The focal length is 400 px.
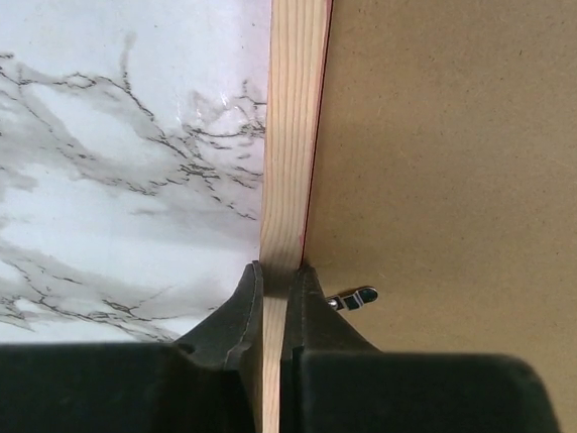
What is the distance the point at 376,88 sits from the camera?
122mm

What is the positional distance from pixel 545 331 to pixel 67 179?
206 millimetres

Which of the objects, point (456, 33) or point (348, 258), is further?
point (348, 258)

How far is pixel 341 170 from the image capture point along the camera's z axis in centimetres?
13.6

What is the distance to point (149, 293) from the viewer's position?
0.188 metres

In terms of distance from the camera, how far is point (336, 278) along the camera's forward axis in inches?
6.28

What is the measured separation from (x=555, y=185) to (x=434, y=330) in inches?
2.97

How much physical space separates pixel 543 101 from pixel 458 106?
0.024 meters

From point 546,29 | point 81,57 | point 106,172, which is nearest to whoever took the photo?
point 546,29

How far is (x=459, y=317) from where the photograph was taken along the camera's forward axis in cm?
16.0

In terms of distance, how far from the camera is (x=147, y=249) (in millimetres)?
174

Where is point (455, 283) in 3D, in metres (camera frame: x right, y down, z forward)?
(0.066, 0.026, 0.152)

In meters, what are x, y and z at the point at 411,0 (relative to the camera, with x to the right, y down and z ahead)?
(0.034, -0.060, 0.109)

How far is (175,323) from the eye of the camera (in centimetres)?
9.0

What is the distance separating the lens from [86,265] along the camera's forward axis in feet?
0.607

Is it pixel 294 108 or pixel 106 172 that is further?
pixel 106 172

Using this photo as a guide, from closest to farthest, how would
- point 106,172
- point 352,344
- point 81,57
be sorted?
point 352,344 → point 81,57 → point 106,172

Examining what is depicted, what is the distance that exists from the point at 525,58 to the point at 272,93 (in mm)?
74

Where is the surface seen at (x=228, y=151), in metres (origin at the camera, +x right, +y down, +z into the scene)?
(-0.021, -0.023, 0.144)

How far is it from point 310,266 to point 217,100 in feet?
0.233

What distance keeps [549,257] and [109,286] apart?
0.620ft

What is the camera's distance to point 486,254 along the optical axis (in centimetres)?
14.4

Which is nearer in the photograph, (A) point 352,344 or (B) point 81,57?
(A) point 352,344
